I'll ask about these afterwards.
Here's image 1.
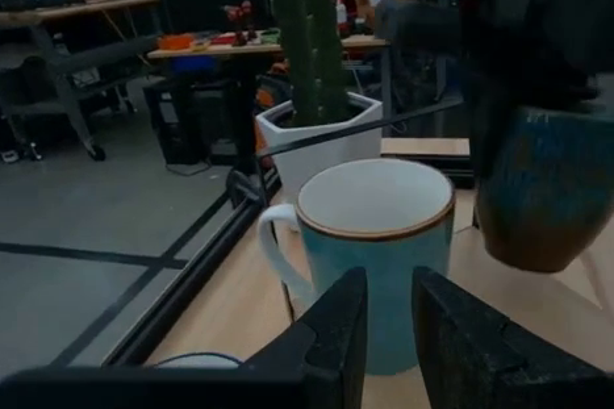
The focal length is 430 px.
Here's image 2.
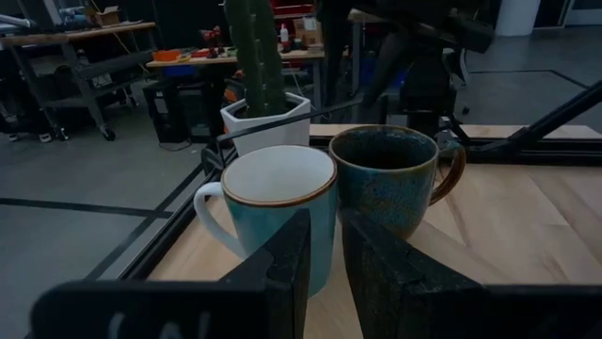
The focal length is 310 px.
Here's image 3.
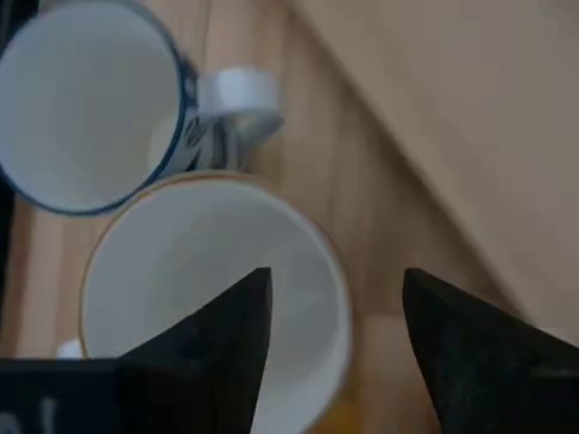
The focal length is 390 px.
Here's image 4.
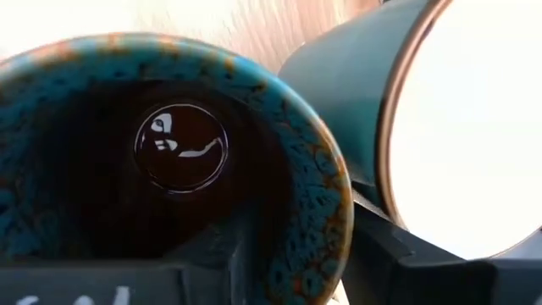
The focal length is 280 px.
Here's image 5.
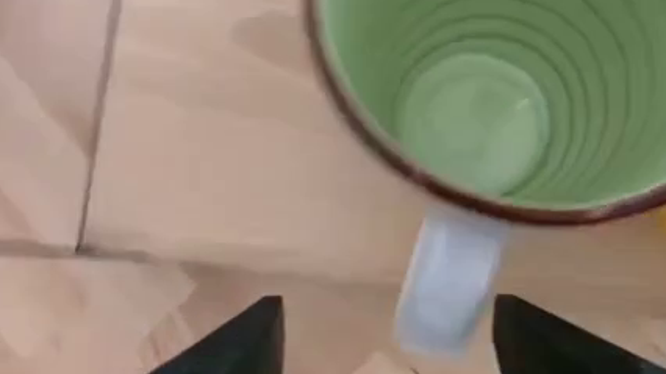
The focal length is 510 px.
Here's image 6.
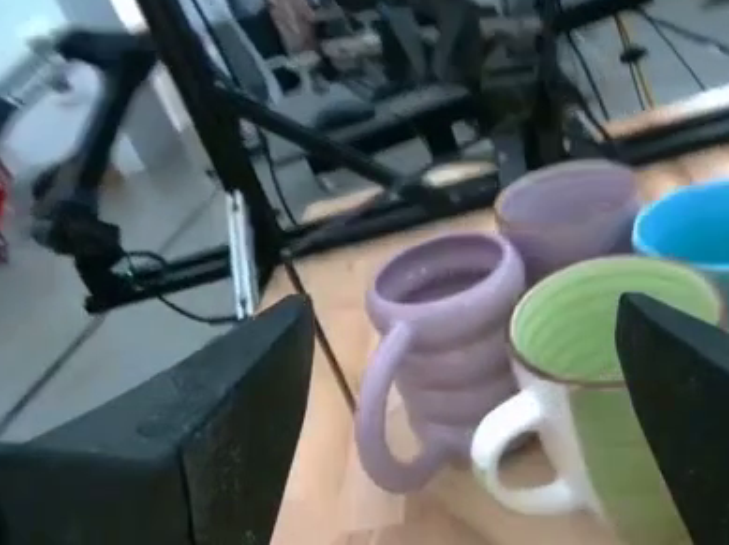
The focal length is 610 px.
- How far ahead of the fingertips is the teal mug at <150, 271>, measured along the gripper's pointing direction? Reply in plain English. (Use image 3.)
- 1.5 centimeters forward.
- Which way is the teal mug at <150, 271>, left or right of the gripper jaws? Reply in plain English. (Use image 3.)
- From what I can see, left.
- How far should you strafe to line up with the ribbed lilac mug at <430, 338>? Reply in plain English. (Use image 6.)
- Estimate: 0.4 centimeters left.
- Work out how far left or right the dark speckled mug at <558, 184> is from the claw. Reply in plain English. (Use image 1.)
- Probably 10.4 centimeters right.
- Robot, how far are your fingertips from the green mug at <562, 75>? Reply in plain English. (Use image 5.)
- 10.7 centimeters, roughly.
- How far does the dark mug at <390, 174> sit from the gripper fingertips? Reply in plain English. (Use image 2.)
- Around 15.8 centimeters to the dark mug at <390, 174>.
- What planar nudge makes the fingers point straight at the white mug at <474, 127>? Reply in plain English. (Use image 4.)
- Jog 5.7 centimeters right and 3.3 centimeters up.
